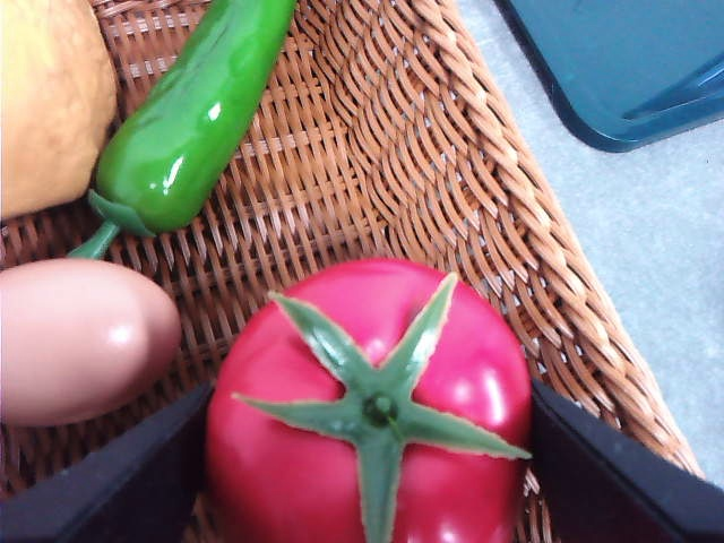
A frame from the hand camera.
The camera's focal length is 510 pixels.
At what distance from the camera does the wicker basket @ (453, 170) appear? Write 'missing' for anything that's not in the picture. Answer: 16.2 cm
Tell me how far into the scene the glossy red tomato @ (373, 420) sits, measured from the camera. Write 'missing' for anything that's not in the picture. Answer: 8.9 cm
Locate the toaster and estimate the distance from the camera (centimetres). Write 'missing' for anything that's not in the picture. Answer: missing
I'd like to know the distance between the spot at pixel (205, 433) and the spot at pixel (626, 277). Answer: 17.9 cm
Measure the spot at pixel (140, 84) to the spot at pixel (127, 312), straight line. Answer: 10.4 cm
